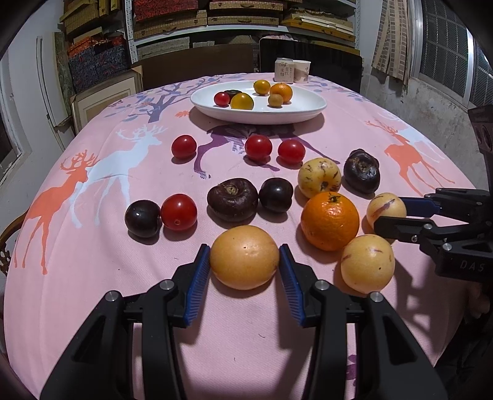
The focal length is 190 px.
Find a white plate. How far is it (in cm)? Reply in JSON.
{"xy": [307, 104], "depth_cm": 33.4}
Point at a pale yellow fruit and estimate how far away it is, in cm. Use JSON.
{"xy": [319, 175], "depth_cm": 15.0}
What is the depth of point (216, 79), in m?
0.551
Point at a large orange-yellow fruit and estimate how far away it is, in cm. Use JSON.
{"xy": [243, 258], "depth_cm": 10.3}
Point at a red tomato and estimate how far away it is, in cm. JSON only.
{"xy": [178, 209], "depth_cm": 13.6}
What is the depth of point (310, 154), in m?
0.228
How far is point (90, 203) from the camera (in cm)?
17.0
